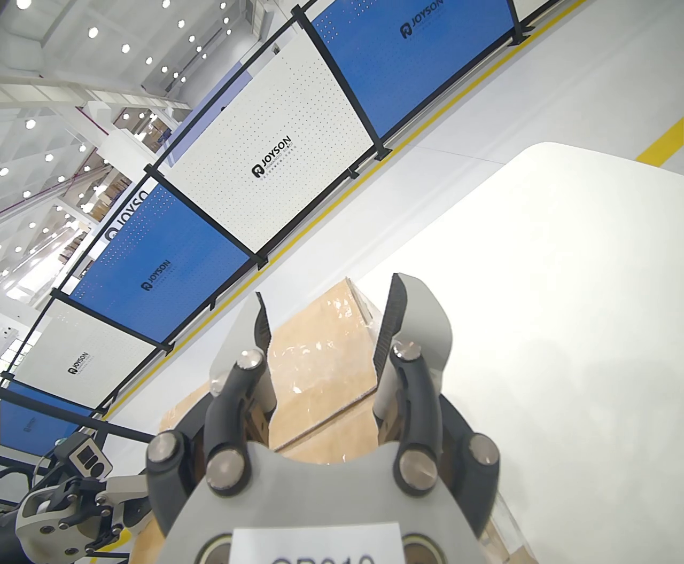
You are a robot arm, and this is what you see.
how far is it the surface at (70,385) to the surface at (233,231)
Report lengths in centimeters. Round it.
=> 250 cm
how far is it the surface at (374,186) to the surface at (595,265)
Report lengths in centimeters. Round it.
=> 192 cm
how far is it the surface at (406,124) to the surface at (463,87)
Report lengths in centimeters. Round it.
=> 57 cm
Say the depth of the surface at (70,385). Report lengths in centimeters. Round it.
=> 262 cm
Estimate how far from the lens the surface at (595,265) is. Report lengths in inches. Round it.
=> 11 in
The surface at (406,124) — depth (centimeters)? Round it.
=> 216 cm
